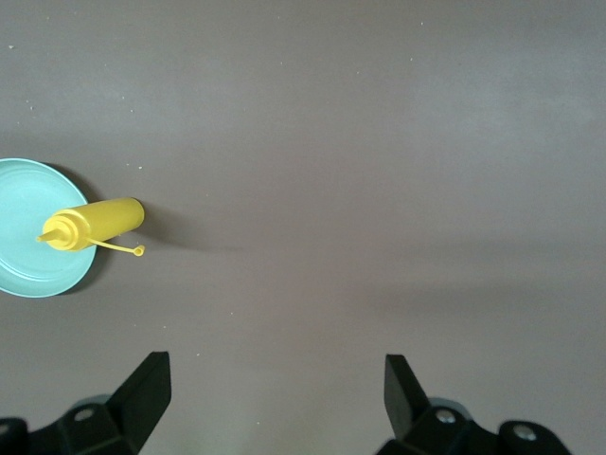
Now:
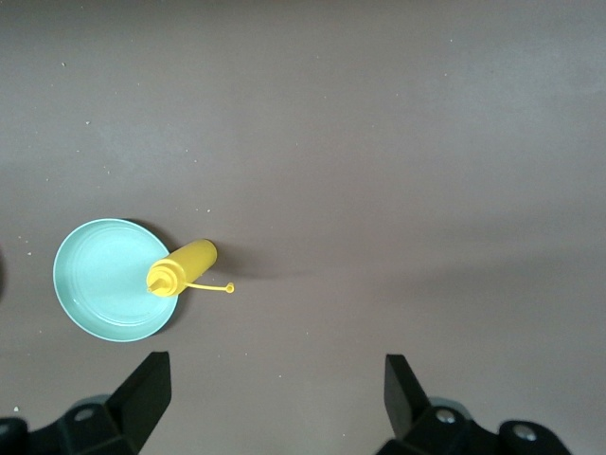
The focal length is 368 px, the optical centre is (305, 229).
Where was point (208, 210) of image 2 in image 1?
[140, 167]
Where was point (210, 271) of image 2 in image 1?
[134, 233]
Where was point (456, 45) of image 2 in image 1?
[427, 30]
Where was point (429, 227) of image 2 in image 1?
[373, 218]
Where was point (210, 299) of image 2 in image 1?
[132, 263]
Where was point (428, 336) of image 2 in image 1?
[357, 333]
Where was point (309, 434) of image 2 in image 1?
[221, 418]
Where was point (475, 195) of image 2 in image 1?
[425, 192]
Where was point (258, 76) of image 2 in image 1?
[211, 27]
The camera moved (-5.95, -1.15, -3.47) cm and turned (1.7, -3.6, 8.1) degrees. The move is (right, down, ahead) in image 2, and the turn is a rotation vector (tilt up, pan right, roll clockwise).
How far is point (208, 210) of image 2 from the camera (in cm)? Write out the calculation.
Same point in image 1: (140, 167)
Lens distortion: small
Without the rotation = (140, 167) rotated by (-1.7, 3.6, -8.1) degrees = (161, 201)
Parallax in x = 161 - 208 = -47 px
Pixels from centre = 161 - 305 = -144 px
Depth = (focal length * move right - pixels from centre * move ahead) / parallax = (368 * (-5.95) - (-144) * (-3.47)) / (-47) = (-2189.6 - 499.68) / (-47) = -2689.28 / (-47) = 57.2 cm
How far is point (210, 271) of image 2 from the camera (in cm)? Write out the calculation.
Same point in image 1: (134, 233)
Lens distortion: small
Without the rotation = (134, 233) rotated by (-1.7, 3.6, -8.1) degrees = (164, 266)
Parallax in x = 164 - 210 = -46 px
Pixels from centre = 164 - 305 = -141 px
Depth = (focal length * move right - pixels from centre * move ahead) / parallax = (368 * (-5.95) - (-141) * (-3.47)) / (-46) = (-2189.6 - 489.27) / (-46) = -2678.87 / (-46) = 58.2 cm
